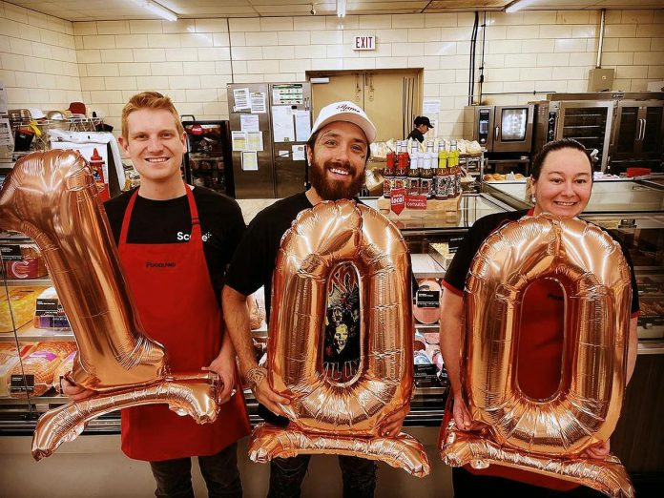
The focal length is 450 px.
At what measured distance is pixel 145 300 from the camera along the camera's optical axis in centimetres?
138

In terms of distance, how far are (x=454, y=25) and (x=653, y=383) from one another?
19.8 feet

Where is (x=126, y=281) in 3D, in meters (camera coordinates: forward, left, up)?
(1.07, 0.49, -0.08)

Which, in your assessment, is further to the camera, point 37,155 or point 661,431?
point 661,431

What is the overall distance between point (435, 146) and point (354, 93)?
17.4 feet

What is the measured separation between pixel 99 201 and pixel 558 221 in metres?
1.01

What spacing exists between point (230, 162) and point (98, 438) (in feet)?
17.3

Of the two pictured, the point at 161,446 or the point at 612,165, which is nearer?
the point at 161,446

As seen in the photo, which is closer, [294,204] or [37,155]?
[37,155]

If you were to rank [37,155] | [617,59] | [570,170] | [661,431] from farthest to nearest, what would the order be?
1. [617,59]
2. [661,431]
3. [570,170]
4. [37,155]

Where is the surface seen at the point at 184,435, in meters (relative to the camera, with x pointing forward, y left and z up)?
(1.45, 0.47, -0.60)

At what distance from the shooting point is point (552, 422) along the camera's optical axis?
974 millimetres

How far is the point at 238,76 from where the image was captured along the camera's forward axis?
266 inches

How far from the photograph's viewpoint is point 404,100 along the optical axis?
7.04 m

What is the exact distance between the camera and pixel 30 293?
2145 millimetres

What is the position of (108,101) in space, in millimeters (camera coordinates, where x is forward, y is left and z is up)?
(6914, 3431, 2261)

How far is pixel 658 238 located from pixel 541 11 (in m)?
5.88

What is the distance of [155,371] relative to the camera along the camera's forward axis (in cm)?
112

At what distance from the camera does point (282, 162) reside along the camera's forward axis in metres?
6.38

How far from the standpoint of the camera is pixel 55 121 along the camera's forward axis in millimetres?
3691

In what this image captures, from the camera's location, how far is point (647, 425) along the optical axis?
2020 millimetres

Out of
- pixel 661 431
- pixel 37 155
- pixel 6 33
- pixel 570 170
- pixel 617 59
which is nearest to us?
pixel 37 155

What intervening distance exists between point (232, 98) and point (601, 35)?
5451 millimetres
